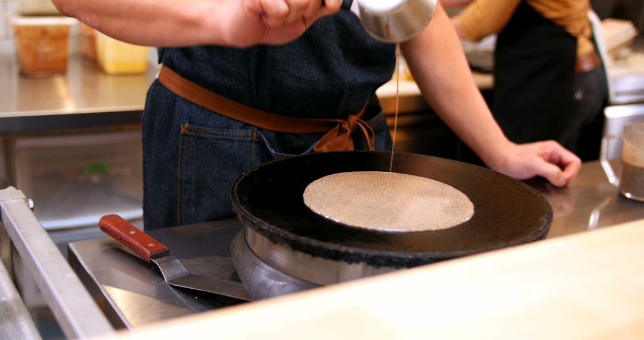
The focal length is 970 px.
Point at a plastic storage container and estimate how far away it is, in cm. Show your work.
Position in the image: (81, 176)
Opposite edges: (14, 175), (142, 178)
Size in the image = sqrt((142 - 14)**2 + (178 - 175)**2) = 128 px
True size ~ 28.0 cm
Depth = focal length * true size / size in the image = 970 * 28.0 / 128 = 212.2 cm
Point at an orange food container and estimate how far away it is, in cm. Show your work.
Position in the image: (42, 43)
Opposite edges: (40, 17), (45, 75)
Size in the image = sqrt((45 - 40)**2 + (75 - 17)**2) = 58 px
True size ~ 14.1 cm
Depth = focal length * true size / size in the image = 970 * 14.1 / 58 = 235.8 cm
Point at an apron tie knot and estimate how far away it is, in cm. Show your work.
Position in the image: (346, 135)
Opposite edges: (313, 147), (370, 126)
Size in the image = sqrt((370 - 313)**2 + (147 - 126)**2) = 61 px
True size ~ 9.2 cm
Depth = focal length * true size / size in the image = 970 * 9.2 / 61 = 146.3 cm
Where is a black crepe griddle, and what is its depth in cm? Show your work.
Position in the image: (368, 247)
Opposite edges: (234, 203), (551, 218)
Size in the image = sqrt((551 - 234)**2 + (218 - 203)**2) = 317 px
True size ~ 37.4 cm
Depth = focal length * true size / size in the image = 970 * 37.4 / 317 = 114.4 cm
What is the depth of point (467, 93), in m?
1.540
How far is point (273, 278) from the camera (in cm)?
110.6
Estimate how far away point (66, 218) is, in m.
2.127
